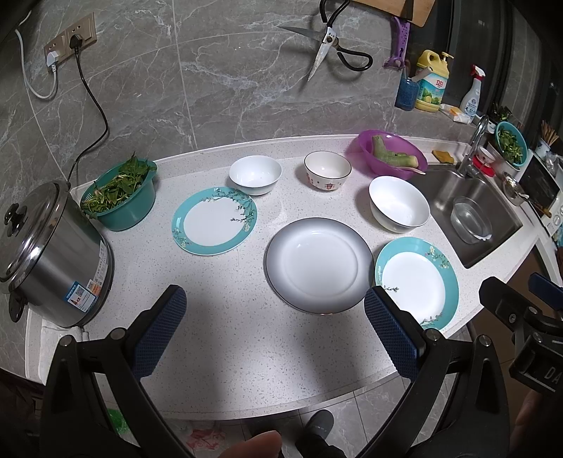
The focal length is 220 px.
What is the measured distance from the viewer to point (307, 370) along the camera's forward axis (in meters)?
0.27

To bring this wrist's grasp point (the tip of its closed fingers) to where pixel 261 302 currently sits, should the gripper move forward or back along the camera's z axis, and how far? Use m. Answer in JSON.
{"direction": "forward", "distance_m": 0.211}

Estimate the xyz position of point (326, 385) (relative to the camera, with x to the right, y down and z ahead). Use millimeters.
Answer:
(72, 234, 254)

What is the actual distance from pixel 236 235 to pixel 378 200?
0.34 meters

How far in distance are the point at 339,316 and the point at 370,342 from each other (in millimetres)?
70

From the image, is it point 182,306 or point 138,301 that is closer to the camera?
point 182,306

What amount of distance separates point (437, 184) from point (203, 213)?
0.88m

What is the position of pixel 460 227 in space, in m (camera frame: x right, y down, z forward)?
(0.773, 0.002, 0.679)

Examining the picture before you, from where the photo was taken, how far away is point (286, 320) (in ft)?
1.06

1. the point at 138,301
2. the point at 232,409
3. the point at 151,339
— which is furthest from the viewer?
the point at 138,301

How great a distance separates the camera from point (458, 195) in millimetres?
733

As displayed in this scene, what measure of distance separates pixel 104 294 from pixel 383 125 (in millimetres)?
849

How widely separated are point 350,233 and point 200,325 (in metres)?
0.33

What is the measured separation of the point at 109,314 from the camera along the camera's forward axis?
0.30 metres

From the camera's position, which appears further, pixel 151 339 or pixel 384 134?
pixel 384 134

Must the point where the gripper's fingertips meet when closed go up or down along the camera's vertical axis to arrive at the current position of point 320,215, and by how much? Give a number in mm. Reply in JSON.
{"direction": "up", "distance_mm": 60}

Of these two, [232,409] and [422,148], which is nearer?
[232,409]

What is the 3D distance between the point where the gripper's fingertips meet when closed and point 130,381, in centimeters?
10.0

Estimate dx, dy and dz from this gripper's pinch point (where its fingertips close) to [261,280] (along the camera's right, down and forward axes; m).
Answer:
(-0.027, 0.057, 0.235)

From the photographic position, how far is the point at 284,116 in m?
0.50

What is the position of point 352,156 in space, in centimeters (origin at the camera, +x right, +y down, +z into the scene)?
(22.4, -21.1, 60.5)

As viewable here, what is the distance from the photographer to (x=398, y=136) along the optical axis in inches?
22.57

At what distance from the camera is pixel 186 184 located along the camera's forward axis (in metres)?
0.52

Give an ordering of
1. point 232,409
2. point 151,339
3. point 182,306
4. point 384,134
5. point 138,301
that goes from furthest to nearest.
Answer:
point 384,134 > point 138,301 > point 232,409 > point 182,306 > point 151,339

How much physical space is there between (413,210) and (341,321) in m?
0.33

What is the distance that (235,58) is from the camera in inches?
13.99

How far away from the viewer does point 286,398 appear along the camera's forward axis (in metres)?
0.24
